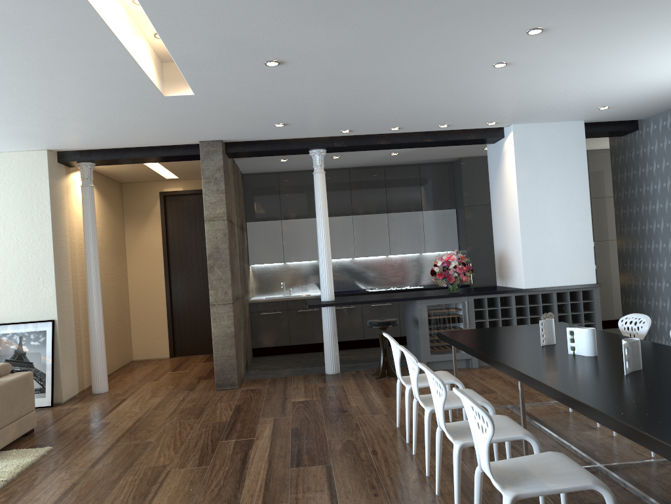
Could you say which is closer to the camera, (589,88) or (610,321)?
(589,88)

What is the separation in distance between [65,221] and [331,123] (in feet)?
11.7

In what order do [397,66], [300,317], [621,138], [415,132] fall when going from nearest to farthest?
[397,66] → [415,132] → [621,138] → [300,317]

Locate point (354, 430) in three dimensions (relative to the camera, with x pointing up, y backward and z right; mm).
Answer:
(-1520, -4965, 160)

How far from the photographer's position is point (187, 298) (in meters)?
9.92

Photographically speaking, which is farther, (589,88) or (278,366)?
(278,366)

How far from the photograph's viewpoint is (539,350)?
4.05 m

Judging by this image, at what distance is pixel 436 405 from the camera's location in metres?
3.38

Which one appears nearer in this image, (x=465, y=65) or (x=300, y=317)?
(x=465, y=65)

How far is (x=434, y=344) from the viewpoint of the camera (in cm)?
720

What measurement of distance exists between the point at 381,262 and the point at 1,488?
7.01 m

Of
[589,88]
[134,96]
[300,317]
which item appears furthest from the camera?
[300,317]

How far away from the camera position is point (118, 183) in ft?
31.6

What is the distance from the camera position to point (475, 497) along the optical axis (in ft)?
9.22

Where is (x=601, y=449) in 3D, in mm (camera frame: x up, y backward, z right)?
(-1389, -4100, 1879)

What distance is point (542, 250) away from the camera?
7.27m

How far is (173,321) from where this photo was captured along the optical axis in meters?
9.90

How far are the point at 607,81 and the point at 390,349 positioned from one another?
16.5 ft

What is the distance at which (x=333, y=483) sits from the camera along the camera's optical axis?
12.5 ft

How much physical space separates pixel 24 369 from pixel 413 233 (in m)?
6.08

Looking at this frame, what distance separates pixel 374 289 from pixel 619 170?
4.17 m

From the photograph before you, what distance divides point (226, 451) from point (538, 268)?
4.52m

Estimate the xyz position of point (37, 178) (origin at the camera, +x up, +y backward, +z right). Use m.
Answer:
(0.86, -6.86, -3.52)
